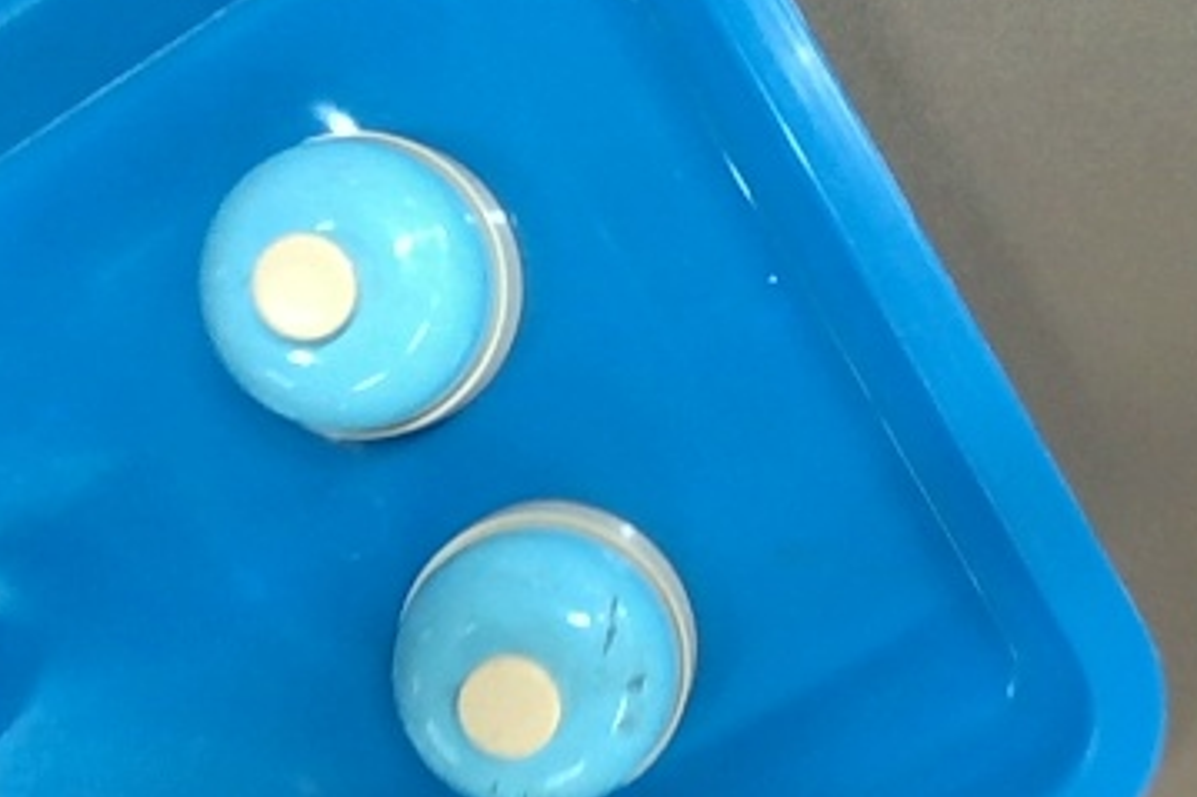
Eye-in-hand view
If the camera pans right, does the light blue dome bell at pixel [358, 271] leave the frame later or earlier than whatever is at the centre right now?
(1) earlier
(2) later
1

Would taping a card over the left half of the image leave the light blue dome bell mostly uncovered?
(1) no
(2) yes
1

